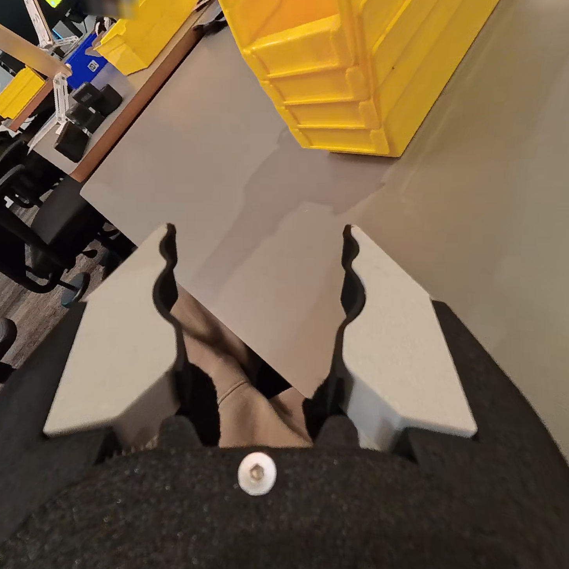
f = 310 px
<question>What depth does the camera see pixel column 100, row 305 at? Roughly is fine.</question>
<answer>3 in</answer>
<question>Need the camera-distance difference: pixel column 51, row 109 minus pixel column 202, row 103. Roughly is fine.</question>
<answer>39 in</answer>
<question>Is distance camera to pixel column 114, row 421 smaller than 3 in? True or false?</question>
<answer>true</answer>
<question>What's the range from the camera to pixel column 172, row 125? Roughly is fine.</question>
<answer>23 in</answer>
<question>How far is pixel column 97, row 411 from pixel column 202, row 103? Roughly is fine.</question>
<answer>25 in</answer>
